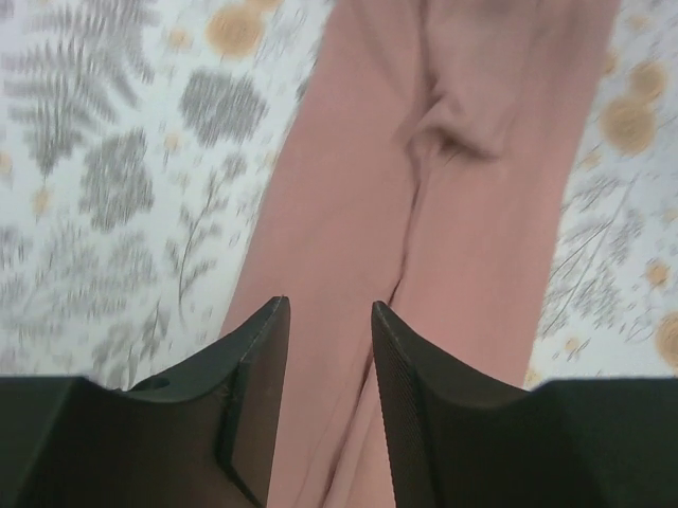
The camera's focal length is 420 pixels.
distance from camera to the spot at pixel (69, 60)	29.6 cm
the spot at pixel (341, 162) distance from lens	30.4 cm
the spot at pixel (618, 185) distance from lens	32.2 cm
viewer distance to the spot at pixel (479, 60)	29.0 cm
